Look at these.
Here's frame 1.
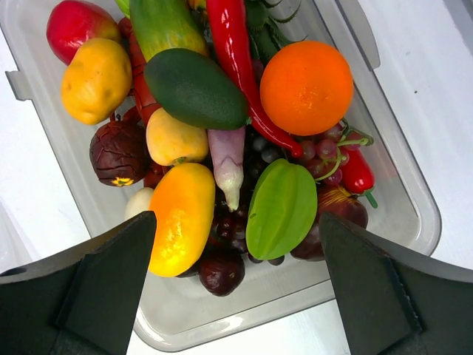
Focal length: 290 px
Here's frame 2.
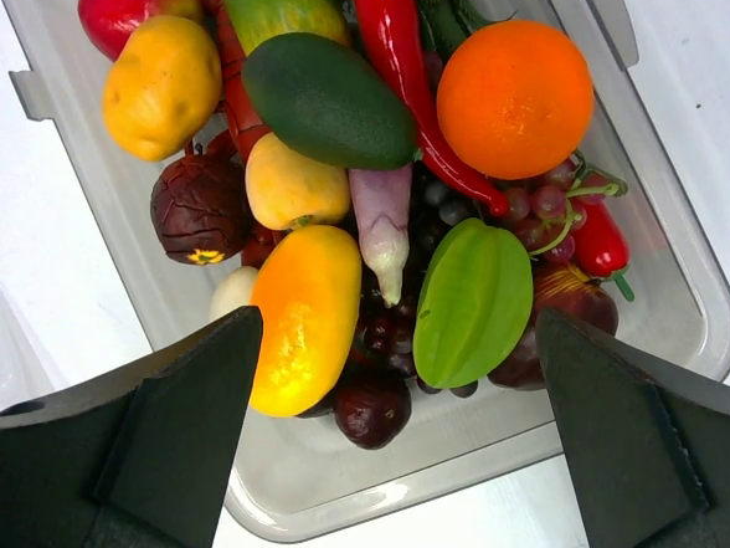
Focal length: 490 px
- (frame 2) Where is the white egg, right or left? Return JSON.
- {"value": "left"}
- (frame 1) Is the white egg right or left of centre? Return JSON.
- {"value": "left"}
